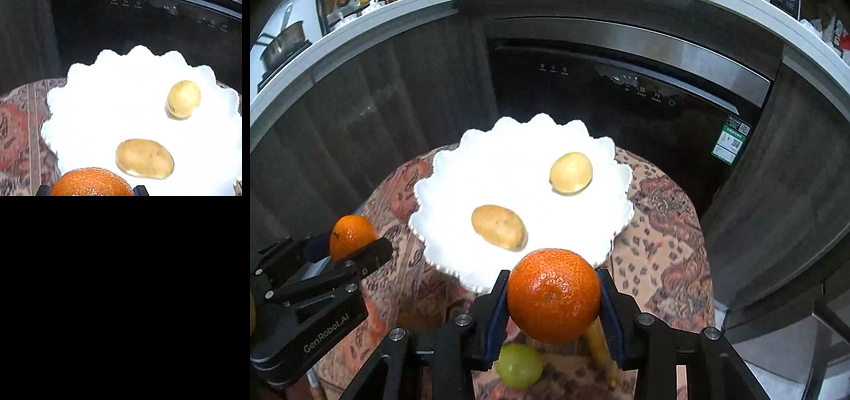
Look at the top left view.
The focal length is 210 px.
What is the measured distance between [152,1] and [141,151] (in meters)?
0.326

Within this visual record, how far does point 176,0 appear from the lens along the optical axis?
1.320 ft

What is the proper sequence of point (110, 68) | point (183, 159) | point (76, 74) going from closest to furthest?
point (183, 159) → point (76, 74) → point (110, 68)

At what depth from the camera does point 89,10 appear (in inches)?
19.08

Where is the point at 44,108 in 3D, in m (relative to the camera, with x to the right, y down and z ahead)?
(-0.129, 0.016, 0.346)

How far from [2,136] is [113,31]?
0.351 metres

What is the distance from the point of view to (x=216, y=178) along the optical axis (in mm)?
241

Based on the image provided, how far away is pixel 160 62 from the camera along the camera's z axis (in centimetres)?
36.5

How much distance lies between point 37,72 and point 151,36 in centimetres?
35.1

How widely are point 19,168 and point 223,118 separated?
0.313 metres

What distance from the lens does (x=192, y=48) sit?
462mm

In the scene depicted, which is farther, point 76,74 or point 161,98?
point 161,98

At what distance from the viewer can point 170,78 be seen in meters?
0.362

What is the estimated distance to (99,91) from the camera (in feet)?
1.103

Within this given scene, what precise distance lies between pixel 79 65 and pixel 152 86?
126 mm

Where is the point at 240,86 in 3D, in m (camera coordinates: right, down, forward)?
(0.296, -0.041, 0.470)

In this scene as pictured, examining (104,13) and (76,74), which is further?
(104,13)

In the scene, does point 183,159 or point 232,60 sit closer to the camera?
point 183,159

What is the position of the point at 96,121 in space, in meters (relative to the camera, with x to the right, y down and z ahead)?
(-0.036, 0.034, 0.311)

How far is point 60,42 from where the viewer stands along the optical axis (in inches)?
22.82

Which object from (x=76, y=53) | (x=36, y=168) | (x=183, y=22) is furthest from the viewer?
(x=76, y=53)

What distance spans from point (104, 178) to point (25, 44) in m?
0.526

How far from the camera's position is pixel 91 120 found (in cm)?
30.8
